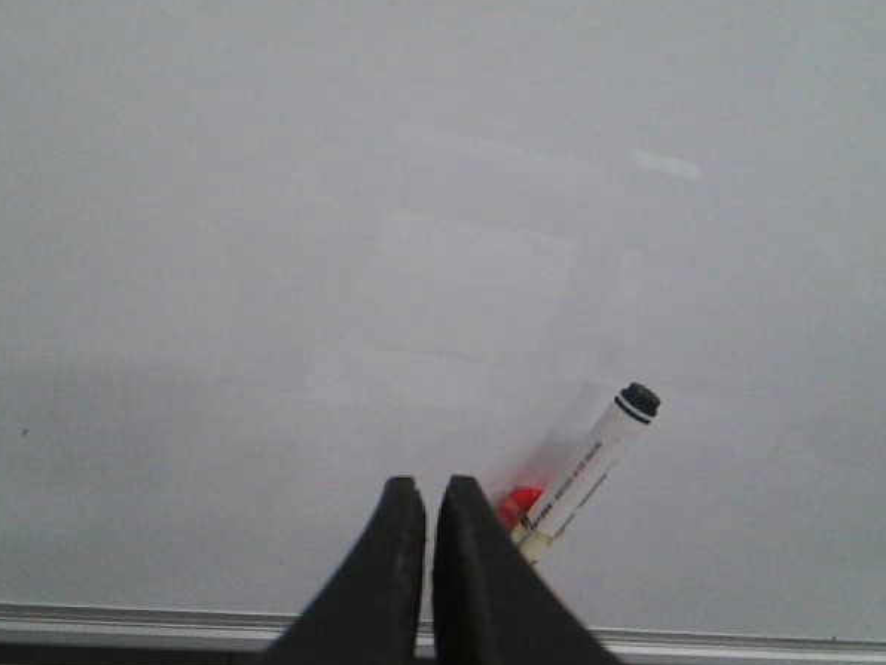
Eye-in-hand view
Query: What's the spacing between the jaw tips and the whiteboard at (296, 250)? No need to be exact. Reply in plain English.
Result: The whiteboard at (296, 250) sits 15 centimeters from the gripper's fingertips.
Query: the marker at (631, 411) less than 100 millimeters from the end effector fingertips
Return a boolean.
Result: false
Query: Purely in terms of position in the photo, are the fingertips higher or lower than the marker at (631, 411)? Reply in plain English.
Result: In the photo, the fingertips appear lower than the marker at (631, 411).
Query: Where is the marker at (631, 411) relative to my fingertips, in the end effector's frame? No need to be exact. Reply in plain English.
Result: The fingertips will meet the marker at (631, 411) after a gripper-frame move of 7 centimeters right, 5 centimeters down and 13 centimeters forward.
